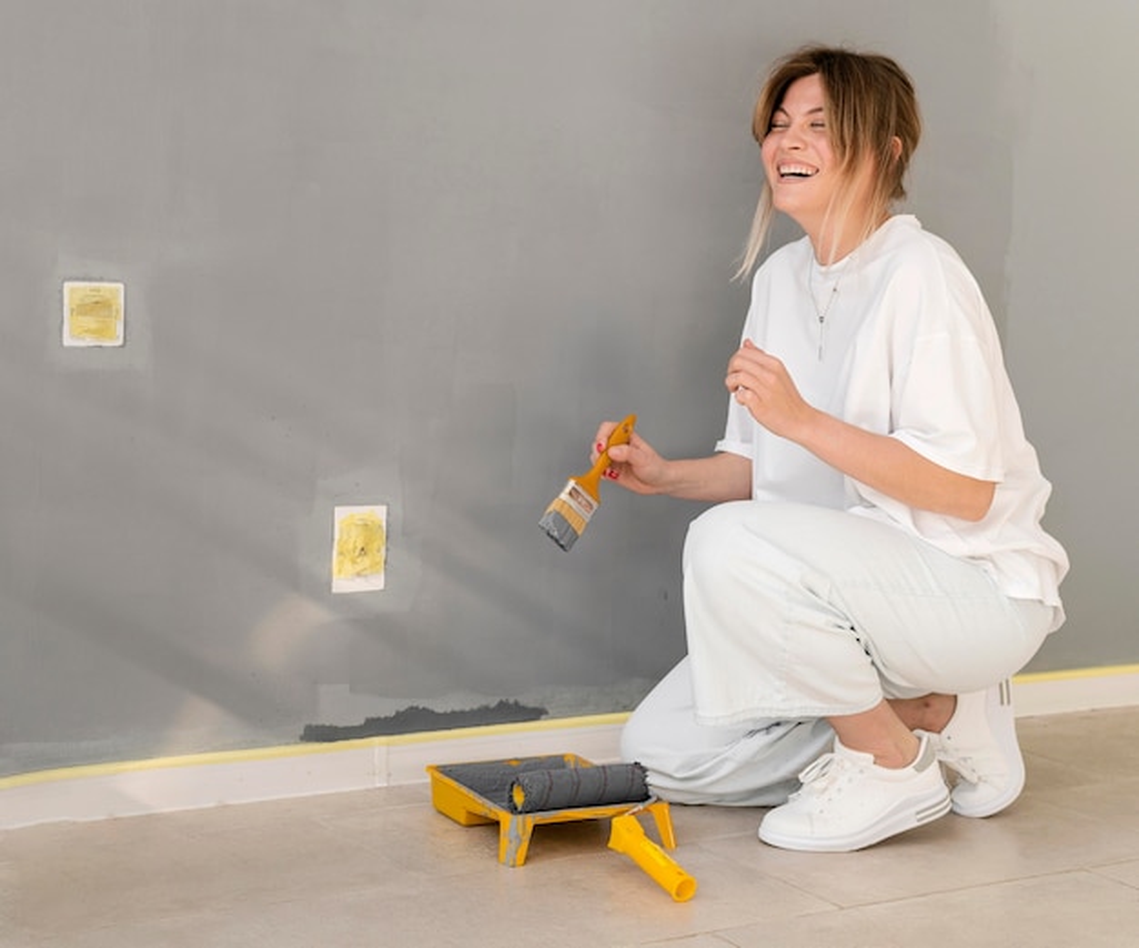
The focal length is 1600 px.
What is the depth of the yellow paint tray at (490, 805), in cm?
198.5
